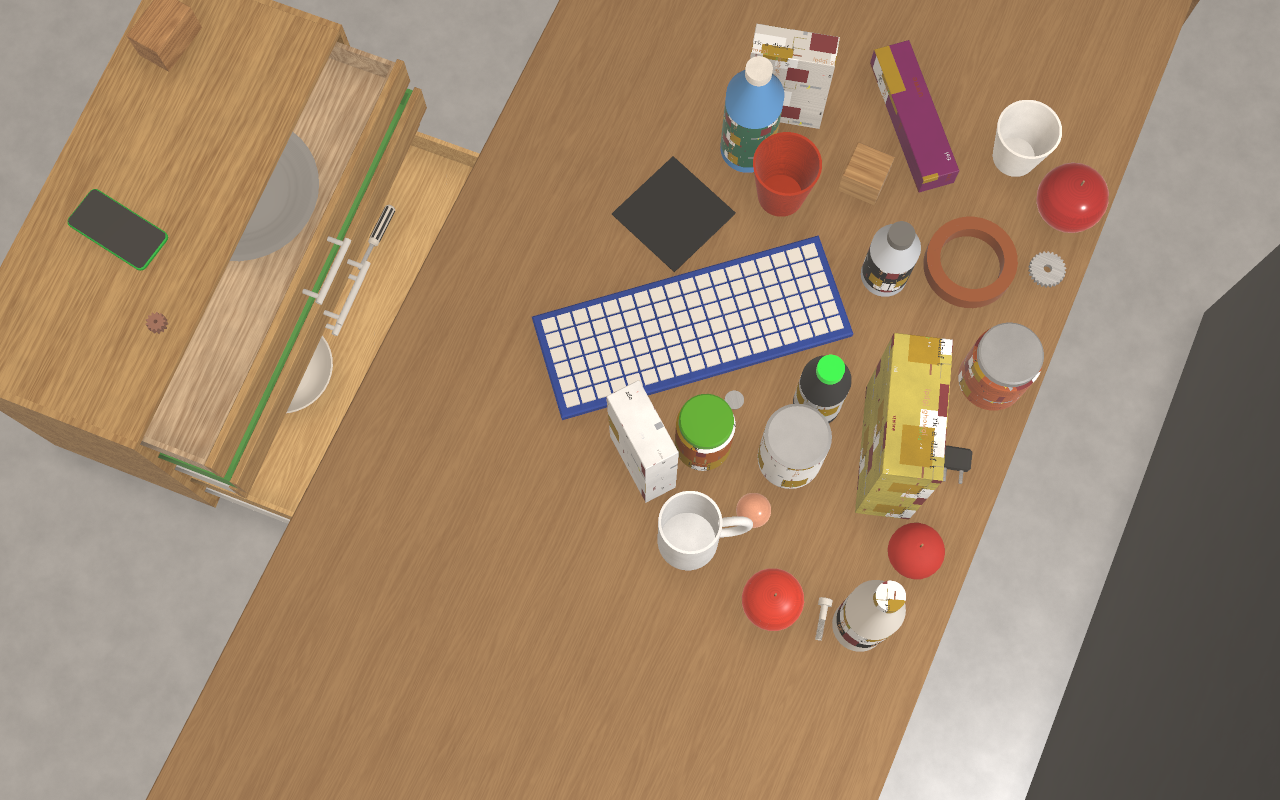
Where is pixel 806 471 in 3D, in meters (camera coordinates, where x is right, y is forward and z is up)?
(0.183, 1.654, -0.078)

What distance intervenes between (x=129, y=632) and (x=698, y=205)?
1.379 meters

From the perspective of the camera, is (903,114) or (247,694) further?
(903,114)

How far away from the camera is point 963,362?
1.748 metres

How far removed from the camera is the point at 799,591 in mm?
1656

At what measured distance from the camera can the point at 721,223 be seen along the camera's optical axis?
1.823 m

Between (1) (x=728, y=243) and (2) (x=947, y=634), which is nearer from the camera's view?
(1) (x=728, y=243)

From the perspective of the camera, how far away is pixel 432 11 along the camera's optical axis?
291.4 centimetres

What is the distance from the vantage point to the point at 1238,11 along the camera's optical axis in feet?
9.538

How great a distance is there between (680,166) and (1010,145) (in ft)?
1.332

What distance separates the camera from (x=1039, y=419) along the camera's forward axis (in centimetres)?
269.2

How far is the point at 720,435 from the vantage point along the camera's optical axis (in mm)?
1640

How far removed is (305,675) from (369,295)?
1.092 metres

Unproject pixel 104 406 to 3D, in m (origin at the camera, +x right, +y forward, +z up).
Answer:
(-0.801, 2.253, -0.010)

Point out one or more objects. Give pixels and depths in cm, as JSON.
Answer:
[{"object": "bottle", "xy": [869, 615], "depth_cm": 152.8}]

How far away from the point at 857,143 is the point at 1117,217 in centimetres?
117.2

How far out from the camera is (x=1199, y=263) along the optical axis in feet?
9.087

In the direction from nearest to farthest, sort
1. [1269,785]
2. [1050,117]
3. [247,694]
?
[1269,785], [247,694], [1050,117]
